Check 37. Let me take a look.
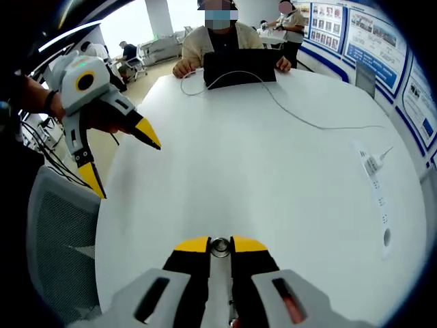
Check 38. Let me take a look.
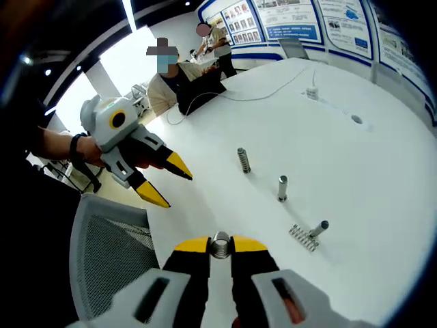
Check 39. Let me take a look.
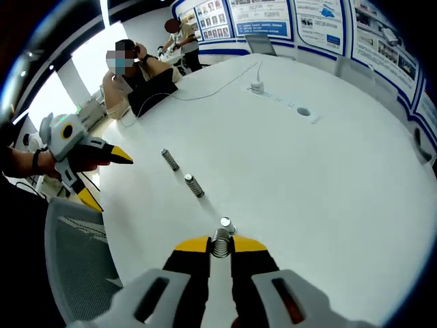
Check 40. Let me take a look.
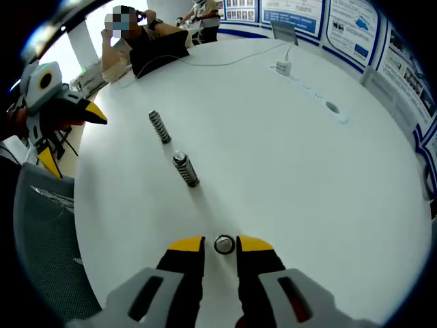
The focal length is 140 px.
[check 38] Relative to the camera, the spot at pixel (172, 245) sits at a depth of 23 centimeters.
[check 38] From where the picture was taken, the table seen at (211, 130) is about 40 centimeters away.
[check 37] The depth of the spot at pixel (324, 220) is 17 centimeters.
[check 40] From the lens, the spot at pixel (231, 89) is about 27 centimeters away.
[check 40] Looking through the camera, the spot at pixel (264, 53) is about 41 centimeters away.
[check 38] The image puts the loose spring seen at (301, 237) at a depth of 17 centimeters.
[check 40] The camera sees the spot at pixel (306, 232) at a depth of 13 centimeters.
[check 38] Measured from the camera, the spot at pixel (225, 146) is 34 centimeters away.
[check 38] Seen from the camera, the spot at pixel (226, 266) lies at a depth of 18 centimeters.
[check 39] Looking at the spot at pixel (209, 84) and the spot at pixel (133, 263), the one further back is the spot at pixel (209, 84).
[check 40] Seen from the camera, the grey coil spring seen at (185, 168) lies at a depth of 13 centimeters.
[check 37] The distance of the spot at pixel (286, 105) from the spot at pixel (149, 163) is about 34 centimeters.
